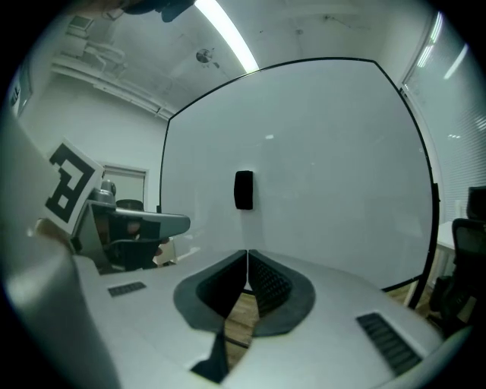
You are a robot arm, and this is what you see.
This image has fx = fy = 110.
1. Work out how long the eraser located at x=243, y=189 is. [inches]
roughly 4.4 inches
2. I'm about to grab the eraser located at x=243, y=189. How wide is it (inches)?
roughly 2.1 inches
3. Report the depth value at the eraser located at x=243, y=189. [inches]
roughly 12.5 inches
